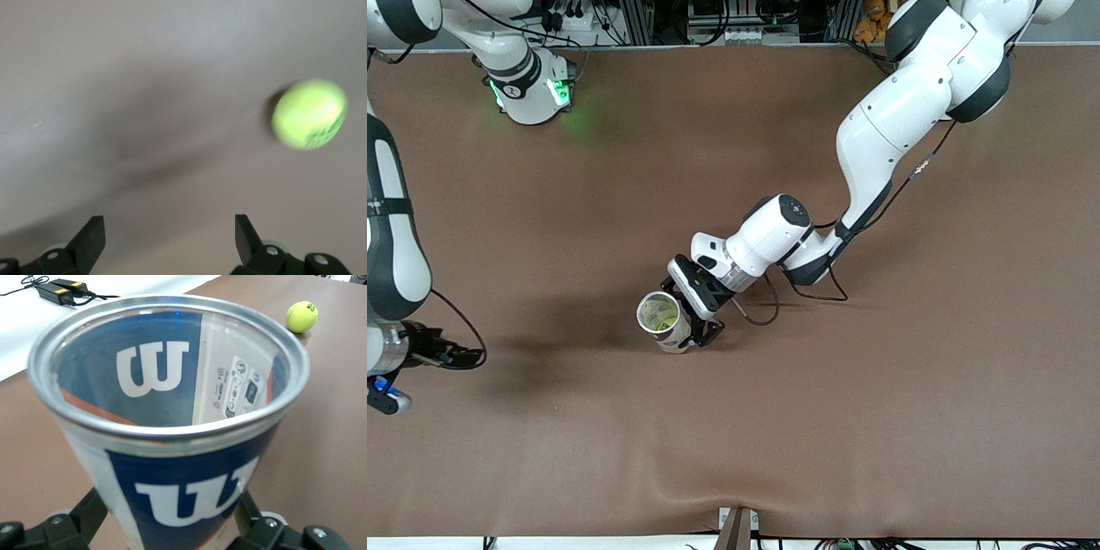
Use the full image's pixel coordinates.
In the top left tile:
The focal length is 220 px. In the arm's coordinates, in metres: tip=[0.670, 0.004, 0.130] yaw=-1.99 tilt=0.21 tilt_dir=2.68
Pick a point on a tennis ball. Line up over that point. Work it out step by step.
Tennis ball: at (310, 114)
Spot straight below the gripper: (176, 151)
Gap right in the picture ≈ 0.139 m
Gap up in the picture ≈ 0.059 m
Picture right, in the arm's axes = (cos(yaw), sin(yaw)) = (cos(-1.99), sin(-1.99)) = (-0.407, -0.913)
Picture up, in the arm's axes = (-sin(yaw), cos(yaw)) = (0.913, -0.407)
Move = gap right · picture right + gap up · picture up = 0.139 · (-0.407, -0.913) + 0.059 · (0.913, -0.407) = (-0.003, -0.151) m
Goal = tip + move = (0.670, 0.004) + (-0.003, -0.151) = (0.667, -0.147) m
Length of the move = √((-0.003)² + (-0.151)²) = 0.151 m
Lined up to begin with (within 0.02 m)? 0.151 ≥ 0.02, so no
